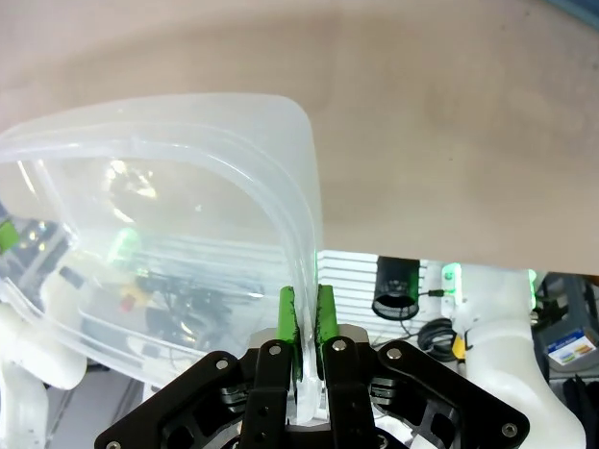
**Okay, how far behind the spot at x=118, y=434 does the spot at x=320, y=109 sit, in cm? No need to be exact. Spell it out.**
twenty-three centimetres

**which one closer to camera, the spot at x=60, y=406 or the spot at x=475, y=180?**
the spot at x=475, y=180

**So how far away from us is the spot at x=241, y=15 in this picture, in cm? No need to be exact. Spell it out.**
twenty-five centimetres

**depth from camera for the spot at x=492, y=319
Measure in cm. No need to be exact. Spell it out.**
forty-four centimetres

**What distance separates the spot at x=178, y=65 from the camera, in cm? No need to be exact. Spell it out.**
thirty centimetres

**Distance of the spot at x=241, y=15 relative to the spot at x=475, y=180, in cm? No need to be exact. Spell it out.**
twenty-six centimetres

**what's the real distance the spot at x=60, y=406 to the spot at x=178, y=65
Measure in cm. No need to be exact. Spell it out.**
three hundred sixty-six centimetres

